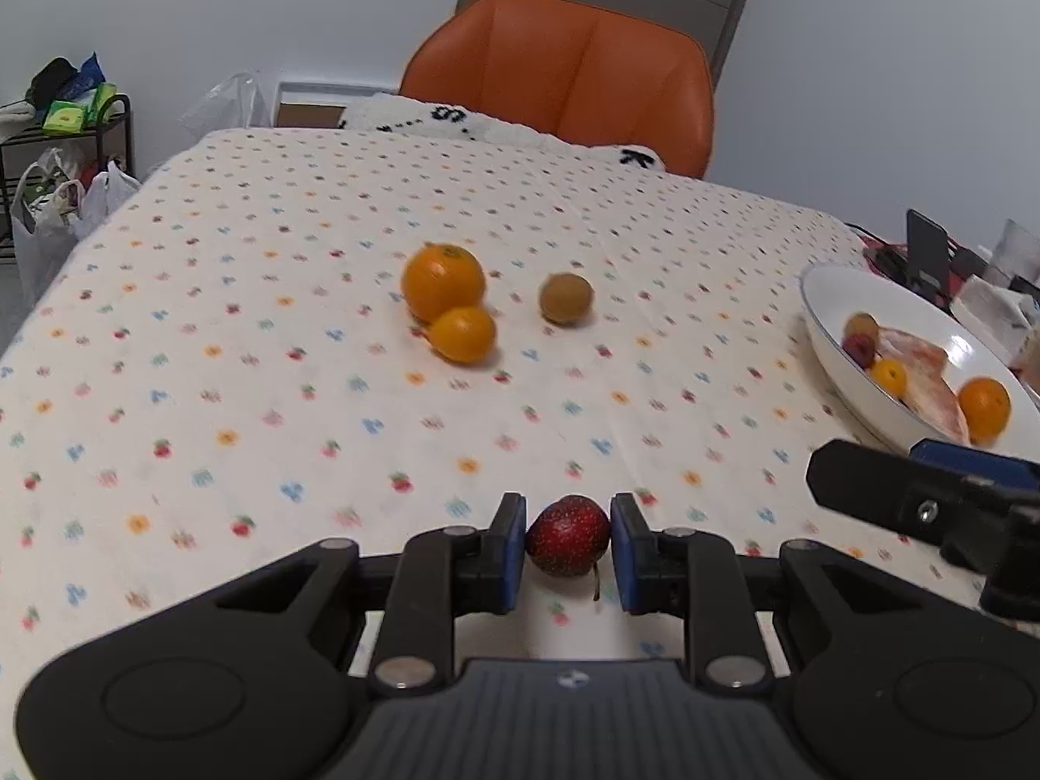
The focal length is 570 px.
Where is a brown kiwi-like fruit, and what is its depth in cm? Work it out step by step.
Location: (566, 298)
Opposite edges: (538, 294), (592, 306)
Size in the image = √((592 - 538)² + (306 - 294)²) = 55 px
True size ≈ 2.7 cm
Distance = focal length × true size / size in the image = 570 × 2.7 / 55 = 28.0 cm
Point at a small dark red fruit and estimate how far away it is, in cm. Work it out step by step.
Location: (568, 534)
Opposite edges: (545, 572), (593, 501)
Size in the image = √((593 - 545)² + (572 - 501)²) = 86 px
True size ≈ 2.3 cm
Distance = focal length × true size / size in the image = 570 × 2.3 / 86 = 15.2 cm
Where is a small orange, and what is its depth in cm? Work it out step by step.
Location: (464, 333)
Opposite edges: (441, 356), (490, 315)
Size in the image = √((490 - 441)² + (356 - 315)²) = 64 px
True size ≈ 2.7 cm
Distance = focal length × true size / size in the image = 570 × 2.7 / 64 = 24.0 cm
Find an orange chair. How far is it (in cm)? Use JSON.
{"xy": [570, 70], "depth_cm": 79.2}
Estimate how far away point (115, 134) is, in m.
1.162
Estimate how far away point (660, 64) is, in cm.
74.9
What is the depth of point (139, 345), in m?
0.191
